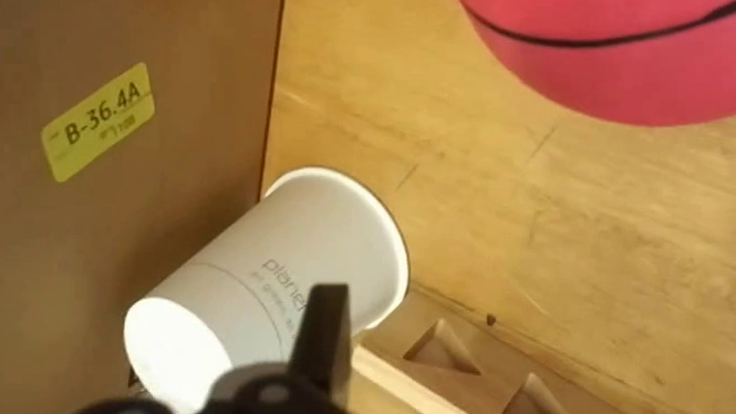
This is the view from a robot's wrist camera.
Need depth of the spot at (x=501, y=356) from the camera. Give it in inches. 14 in
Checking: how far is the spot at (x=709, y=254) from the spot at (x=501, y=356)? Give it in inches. 4 in
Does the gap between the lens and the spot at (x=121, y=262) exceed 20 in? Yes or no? no
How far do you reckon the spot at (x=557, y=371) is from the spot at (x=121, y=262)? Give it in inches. 8 in
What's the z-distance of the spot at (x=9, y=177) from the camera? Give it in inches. 11 in
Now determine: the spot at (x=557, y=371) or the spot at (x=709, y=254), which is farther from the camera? the spot at (x=557, y=371)
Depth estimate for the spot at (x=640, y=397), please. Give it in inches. 14 in
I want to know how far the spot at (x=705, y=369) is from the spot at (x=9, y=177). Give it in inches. 11 in
